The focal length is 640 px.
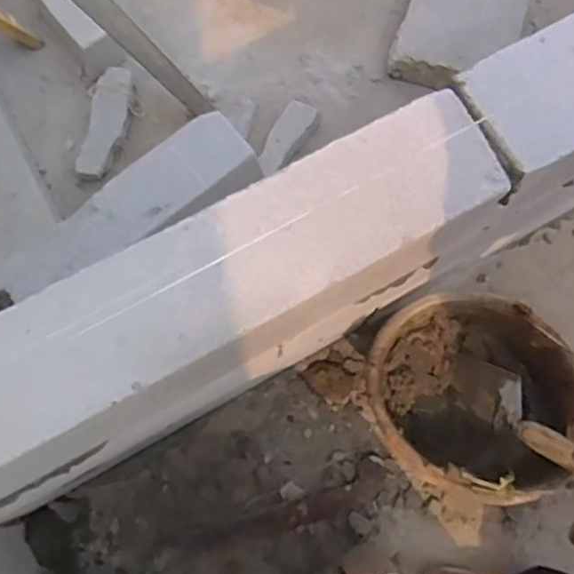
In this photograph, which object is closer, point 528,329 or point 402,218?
point 402,218

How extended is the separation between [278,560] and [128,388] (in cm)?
67.0

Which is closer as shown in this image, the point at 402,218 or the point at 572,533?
the point at 402,218

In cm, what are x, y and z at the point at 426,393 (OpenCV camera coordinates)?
(21.0, 15.9, 97.5)

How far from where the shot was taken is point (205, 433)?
1.044 m

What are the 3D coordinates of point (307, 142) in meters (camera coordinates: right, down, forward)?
(0.038, -0.261, 1.150)

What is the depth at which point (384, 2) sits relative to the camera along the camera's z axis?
1278mm

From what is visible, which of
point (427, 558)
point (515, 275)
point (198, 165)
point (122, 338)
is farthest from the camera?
point (515, 275)

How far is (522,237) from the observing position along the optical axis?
1.143 m

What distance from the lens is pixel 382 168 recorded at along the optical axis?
489mm

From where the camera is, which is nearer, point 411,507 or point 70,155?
point 411,507

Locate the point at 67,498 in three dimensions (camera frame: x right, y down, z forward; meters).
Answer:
(-0.348, 0.333, 1.018)

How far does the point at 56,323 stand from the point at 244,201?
162 mm

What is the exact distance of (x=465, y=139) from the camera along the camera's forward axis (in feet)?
1.624

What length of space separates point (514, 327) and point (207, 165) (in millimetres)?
497

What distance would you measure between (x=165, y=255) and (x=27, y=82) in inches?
35.30

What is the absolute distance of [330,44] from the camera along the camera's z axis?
4.007 feet

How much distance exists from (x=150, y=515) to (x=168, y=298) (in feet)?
2.210

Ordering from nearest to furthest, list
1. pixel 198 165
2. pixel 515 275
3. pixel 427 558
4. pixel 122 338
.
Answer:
pixel 122 338, pixel 198 165, pixel 427 558, pixel 515 275

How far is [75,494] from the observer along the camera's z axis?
3.352 ft

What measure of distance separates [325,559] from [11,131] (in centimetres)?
88.2

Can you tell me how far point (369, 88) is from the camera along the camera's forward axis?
47.25 inches

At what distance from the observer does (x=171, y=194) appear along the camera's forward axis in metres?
0.889
